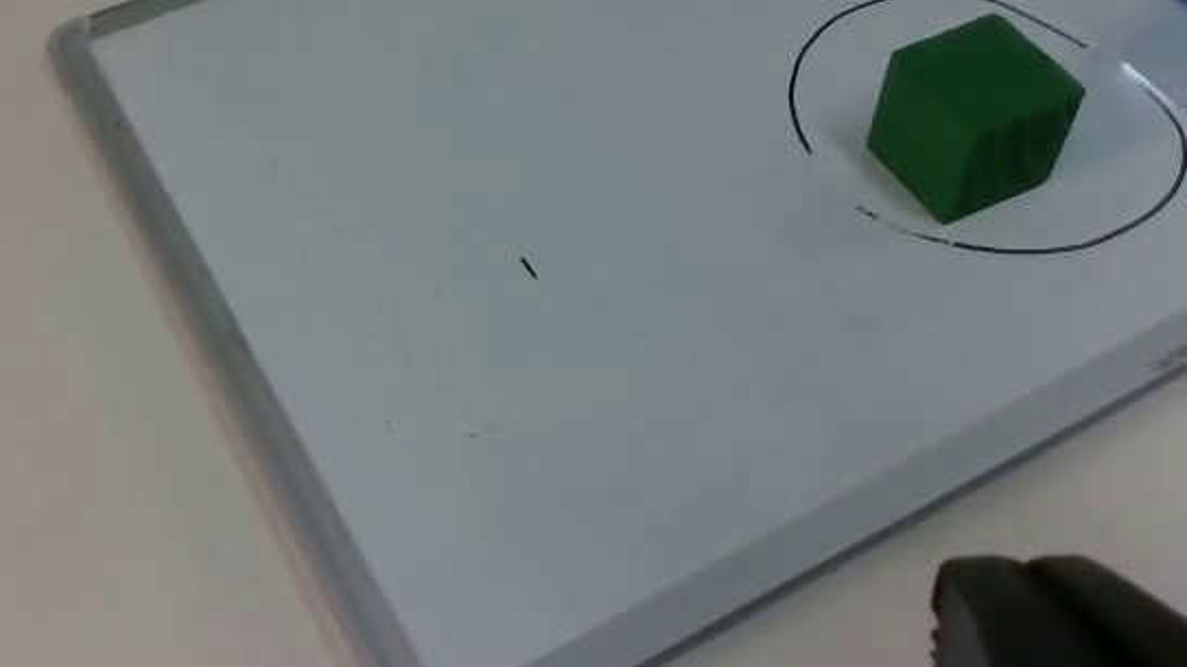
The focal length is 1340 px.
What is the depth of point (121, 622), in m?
0.422
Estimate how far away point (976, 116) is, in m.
0.477
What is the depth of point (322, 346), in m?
0.488
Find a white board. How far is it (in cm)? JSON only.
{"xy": [602, 366], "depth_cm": 47.5}
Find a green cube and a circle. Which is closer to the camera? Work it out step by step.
Green cube: at (976, 110), depth ≈ 47.8 cm
Circle: at (1126, 147), depth ≈ 53.3 cm
Comparison: 47.8 < 53.3
Answer: green cube
